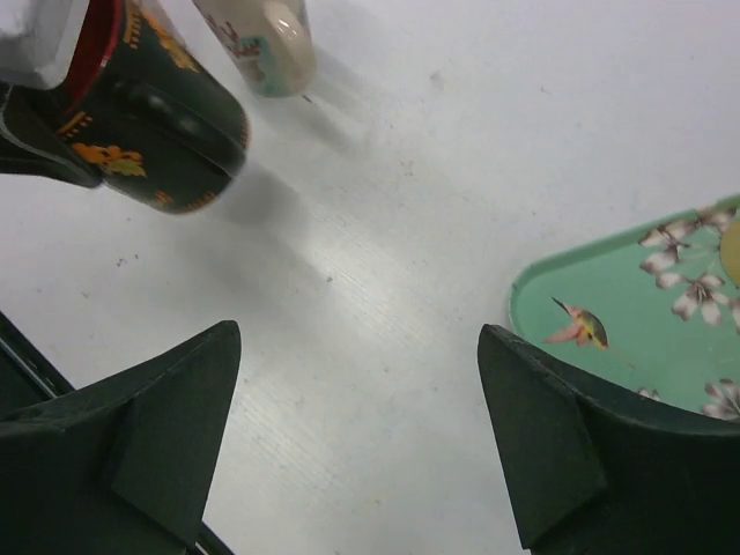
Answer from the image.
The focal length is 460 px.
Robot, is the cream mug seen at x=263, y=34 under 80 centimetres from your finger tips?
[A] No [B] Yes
B
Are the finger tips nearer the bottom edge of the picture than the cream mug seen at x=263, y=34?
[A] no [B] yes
B
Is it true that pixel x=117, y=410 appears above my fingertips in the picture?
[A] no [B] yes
A
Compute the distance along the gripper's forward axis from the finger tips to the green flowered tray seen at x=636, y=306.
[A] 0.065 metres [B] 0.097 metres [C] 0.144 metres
C
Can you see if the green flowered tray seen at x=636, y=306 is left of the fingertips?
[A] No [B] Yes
A
